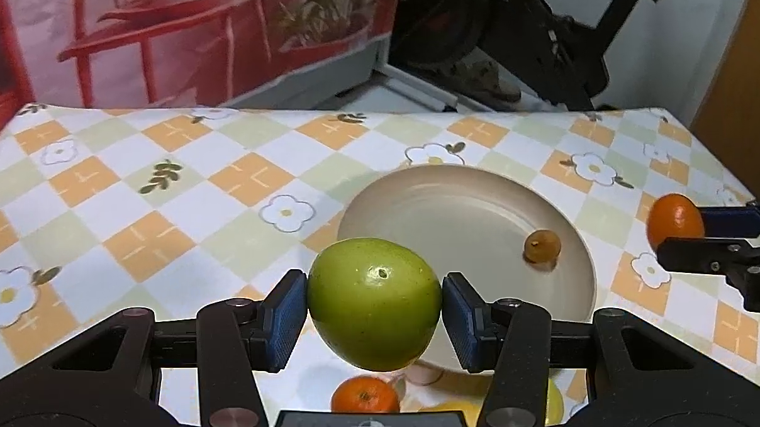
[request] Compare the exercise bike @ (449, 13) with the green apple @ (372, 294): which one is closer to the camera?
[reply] green apple
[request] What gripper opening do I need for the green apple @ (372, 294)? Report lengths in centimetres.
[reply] 4.3
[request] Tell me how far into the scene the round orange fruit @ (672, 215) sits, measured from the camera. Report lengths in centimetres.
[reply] 22.3
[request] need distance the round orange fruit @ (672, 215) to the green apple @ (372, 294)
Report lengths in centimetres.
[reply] 18.9
